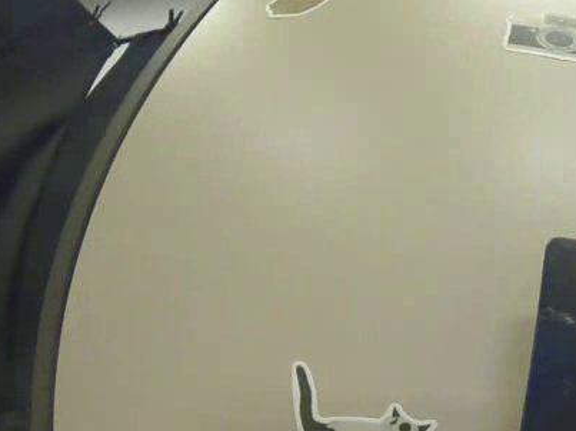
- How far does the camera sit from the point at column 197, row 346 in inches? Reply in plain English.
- Depth: 7.4 inches.
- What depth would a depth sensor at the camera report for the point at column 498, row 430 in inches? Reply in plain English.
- I'd estimate 5.2 inches.
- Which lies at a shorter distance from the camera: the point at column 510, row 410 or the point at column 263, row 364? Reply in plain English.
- the point at column 510, row 410
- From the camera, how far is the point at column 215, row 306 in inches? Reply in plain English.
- Somewhere near 7.6 inches.
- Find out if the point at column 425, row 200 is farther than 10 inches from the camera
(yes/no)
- no
